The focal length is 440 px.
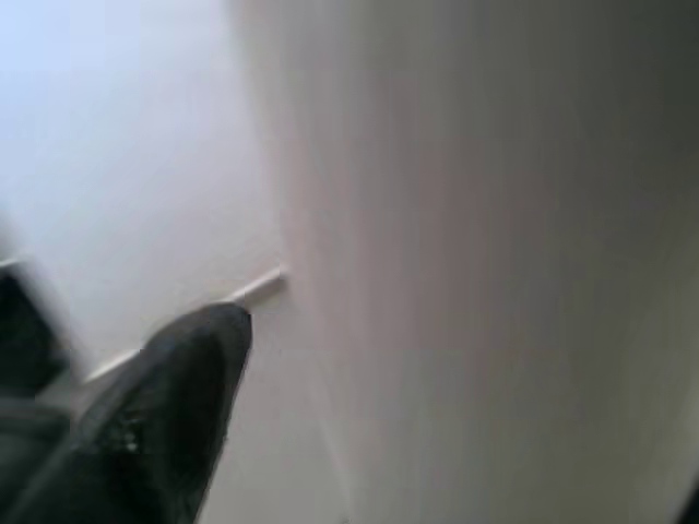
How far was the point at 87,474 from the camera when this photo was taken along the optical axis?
0.503ft

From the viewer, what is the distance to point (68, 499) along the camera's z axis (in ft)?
0.468

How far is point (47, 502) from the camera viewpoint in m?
0.142
